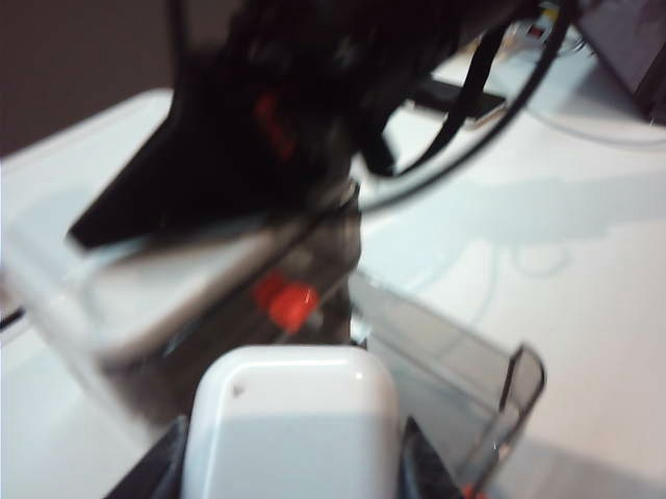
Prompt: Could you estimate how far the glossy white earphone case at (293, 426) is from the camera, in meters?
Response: Approx. 0.087 meters

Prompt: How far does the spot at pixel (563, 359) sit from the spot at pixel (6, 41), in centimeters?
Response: Approx. 51.0 centimeters

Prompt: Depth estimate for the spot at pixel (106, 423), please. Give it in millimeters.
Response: Approx. 307 millimeters

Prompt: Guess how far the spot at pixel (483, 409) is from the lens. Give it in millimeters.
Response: Approx. 286 millimeters

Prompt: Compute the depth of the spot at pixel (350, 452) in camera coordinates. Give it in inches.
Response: Approx. 3.3 inches

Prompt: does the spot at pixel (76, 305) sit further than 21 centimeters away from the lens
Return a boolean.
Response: False

